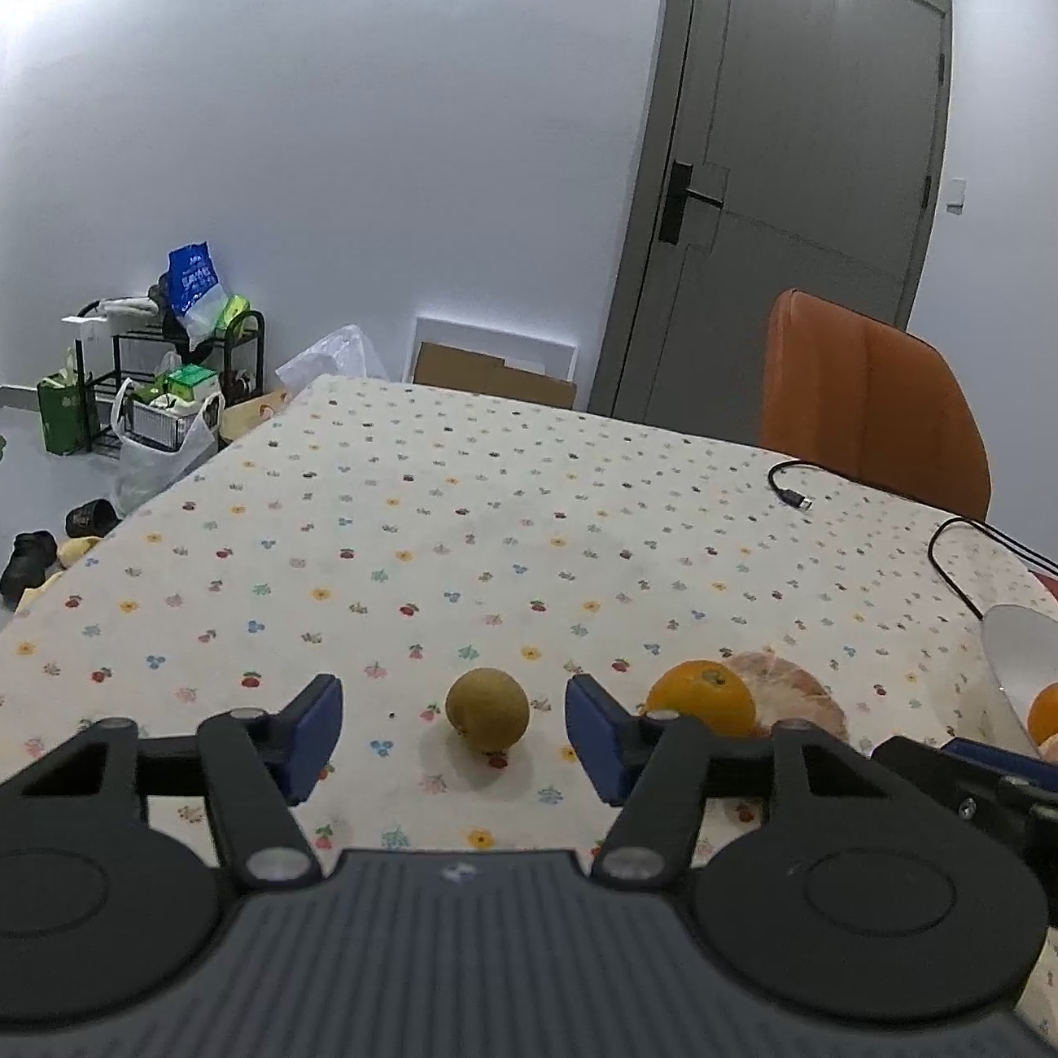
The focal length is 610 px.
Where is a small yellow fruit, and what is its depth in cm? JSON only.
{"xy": [710, 692], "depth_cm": 18.1}
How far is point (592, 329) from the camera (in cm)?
156.6
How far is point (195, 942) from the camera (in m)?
0.04
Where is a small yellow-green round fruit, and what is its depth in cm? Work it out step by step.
Location: (484, 703)
Opposite edges: (461, 676), (516, 742)
Size in pixels = sqrt((516 - 461)**2 + (742 - 676)**2) = 86 px
True size ~ 2.7 cm
Distance = focal length * true size / size in pixels = 610 * 2.7 / 86 = 19.2 cm
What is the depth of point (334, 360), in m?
1.51
